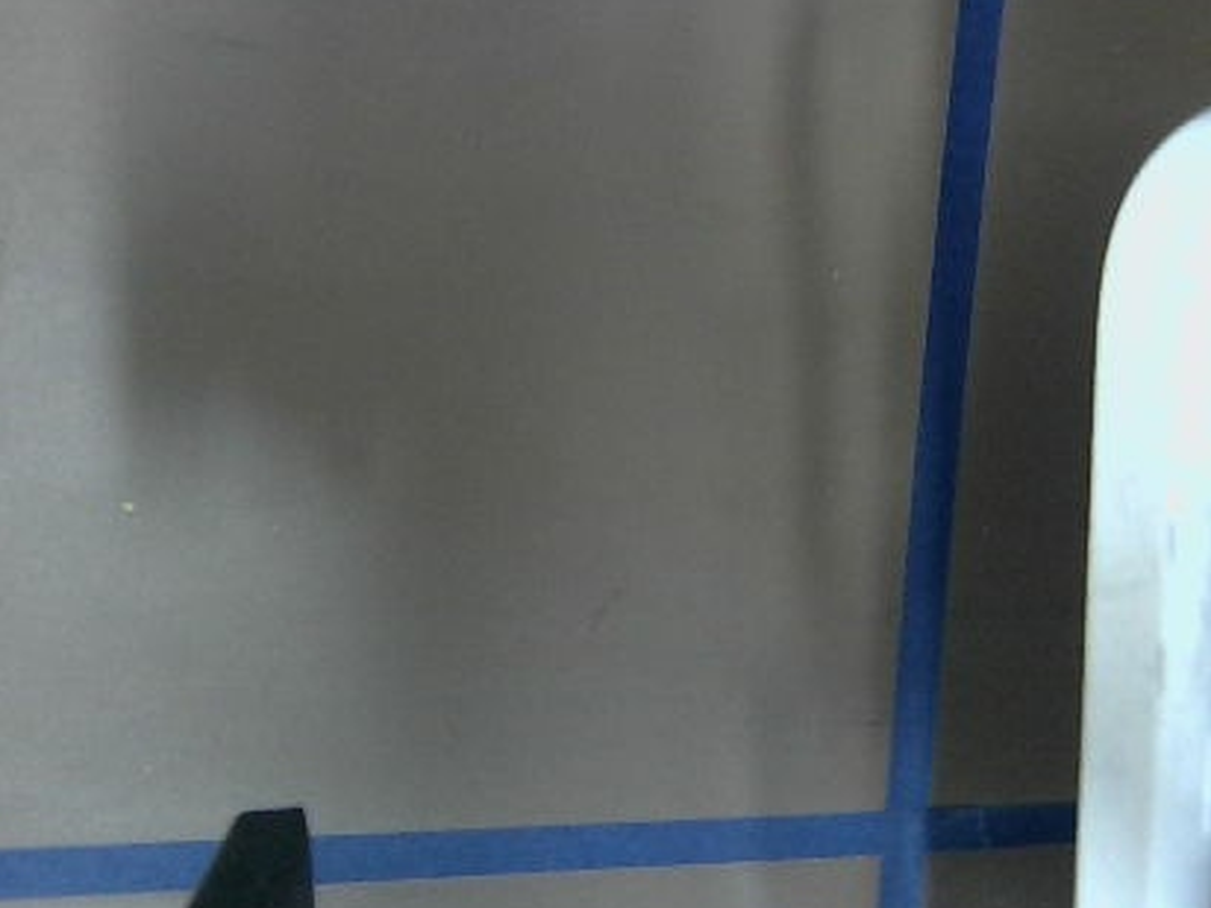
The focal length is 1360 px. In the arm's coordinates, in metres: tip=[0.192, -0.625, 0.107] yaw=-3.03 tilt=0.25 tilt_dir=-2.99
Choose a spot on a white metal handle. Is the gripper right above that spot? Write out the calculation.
White metal handle: pixel (1162, 515)
Where the gripper would land: (539, 582)
Offset right in the image ≈ 0.034 m
Offset up in the image ≈ 0.042 m
Image right, in the arm's axes = (cos(yaw), sin(yaw)) = (cos(-3.03), sin(-3.03)) = (-0.994, -0.111)
Image up, in the arm's axes = (-sin(yaw), cos(yaw)) = (0.111, -0.994)
Move = offset right · image right + offset up · image up = 0.034 · (-0.994, -0.111) + 0.042 · (0.111, -0.994) = (-0.029, -0.046) m
Goal = tip + move = (0.192, -0.625) + (-0.029, -0.046) = (0.163, -0.671) m
Length of the move = √((-0.029)² + (-0.046)²) = 0.054 m
Lined up (within 0.02 m)? 0.054 ≥ 0.02, so no
